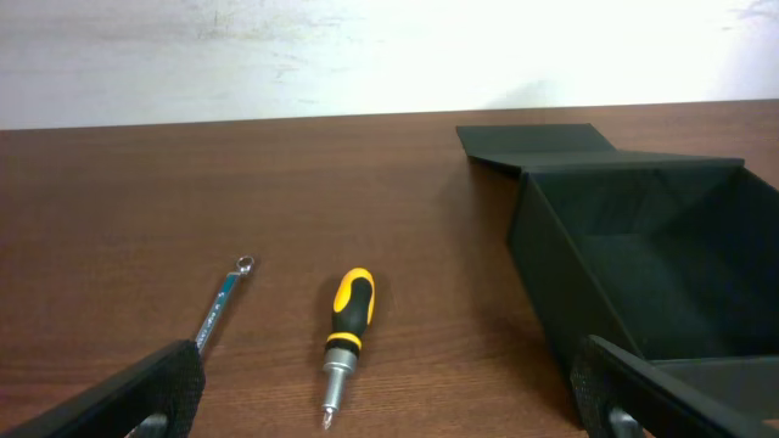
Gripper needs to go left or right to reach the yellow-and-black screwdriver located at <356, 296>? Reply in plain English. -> The yellow-and-black screwdriver located at <356, 296> is positioned to the gripper's left.
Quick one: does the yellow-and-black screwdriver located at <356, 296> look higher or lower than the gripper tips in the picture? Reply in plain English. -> The yellow-and-black screwdriver located at <356, 296> is higher in the picture.
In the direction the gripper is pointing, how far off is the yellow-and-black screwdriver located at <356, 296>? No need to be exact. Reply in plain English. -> To be level with the yellow-and-black screwdriver located at <356, 296>, the gripper must still advance 17 centimeters.
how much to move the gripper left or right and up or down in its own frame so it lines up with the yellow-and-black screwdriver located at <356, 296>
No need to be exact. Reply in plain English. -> Aligning the claw with the yellow-and-black screwdriver located at <356, 296> in the gripper's own frame takes 2 centimeters left and 11 centimeters down.
